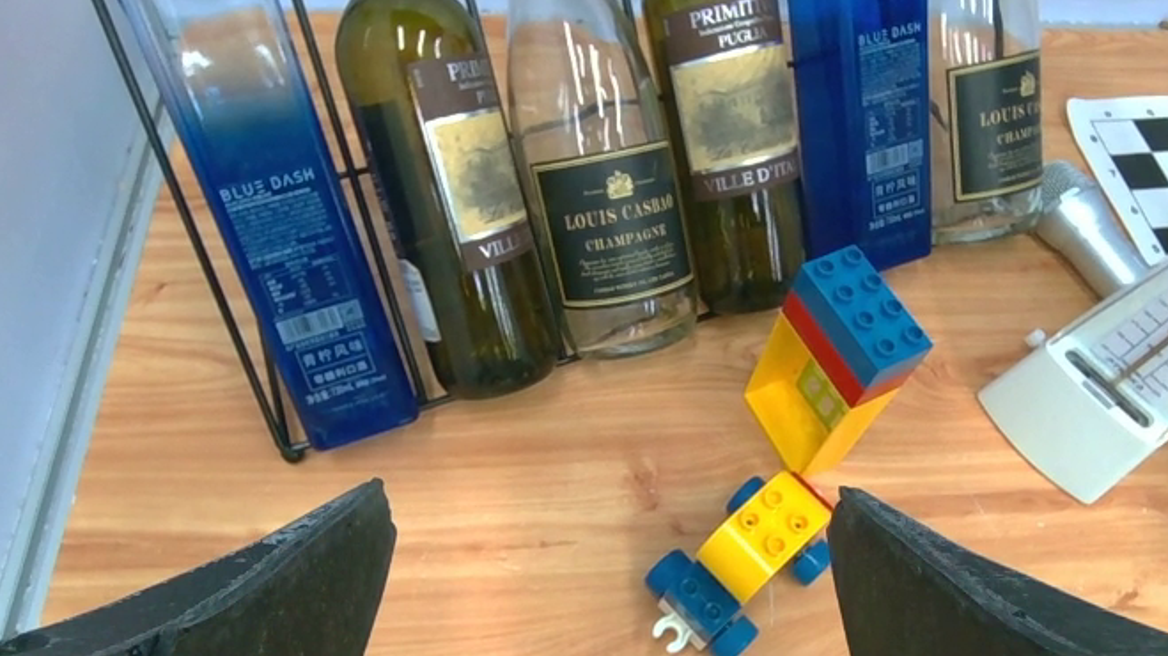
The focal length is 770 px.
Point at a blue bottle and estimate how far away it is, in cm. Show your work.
Location: (208, 20)
Endpoints: (214, 218), (333, 168)
Apparent span = sqrt((333 - 214)**2 + (218 - 168)**2) = 129 px
True span ~ 5.8 cm
Distance = focal length * true span / apparent span = 770 * 5.8 / 129 = 34.6 cm
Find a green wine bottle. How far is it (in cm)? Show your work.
Location: (412, 62)
Endpoints: (381, 201), (513, 159)
Apparent span = sqrt((513 - 381)**2 + (201 - 159)**2) = 139 px
True span ~ 7.0 cm
Distance = focal length * true span / apparent span = 770 * 7.0 / 139 = 38.8 cm
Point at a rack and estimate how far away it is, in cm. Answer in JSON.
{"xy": [355, 171], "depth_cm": 40.4}
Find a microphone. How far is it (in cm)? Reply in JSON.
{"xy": [1080, 231], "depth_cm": 51.9}
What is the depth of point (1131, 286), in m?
0.39
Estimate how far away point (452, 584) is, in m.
0.42
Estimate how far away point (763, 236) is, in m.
0.45
